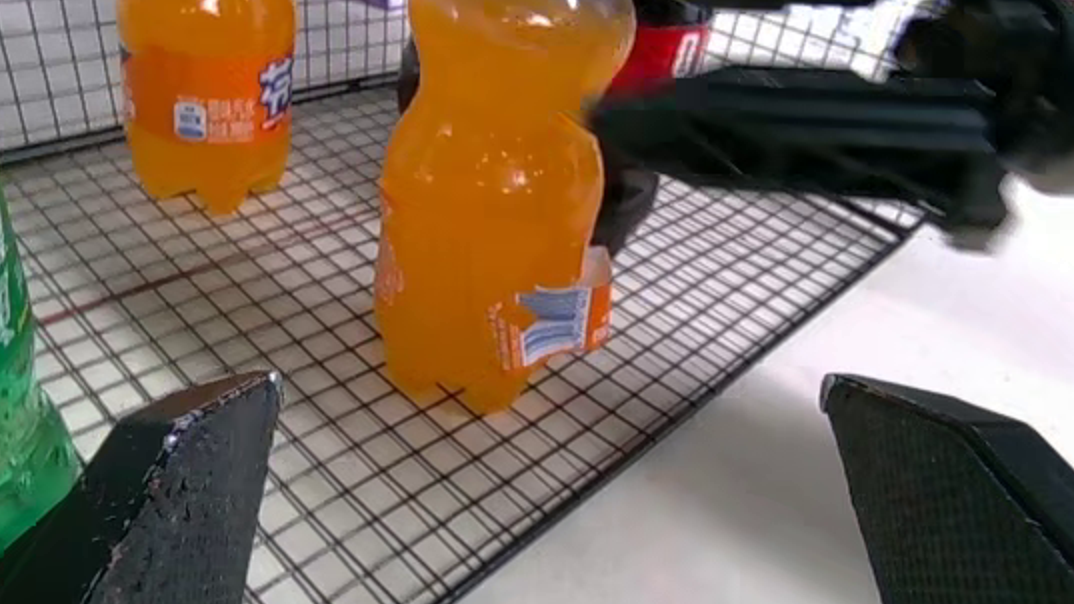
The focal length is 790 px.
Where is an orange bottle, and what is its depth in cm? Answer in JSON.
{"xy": [207, 3], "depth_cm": 26.3}
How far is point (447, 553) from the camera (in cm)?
20.9
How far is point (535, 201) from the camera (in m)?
0.201
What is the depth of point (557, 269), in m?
0.212
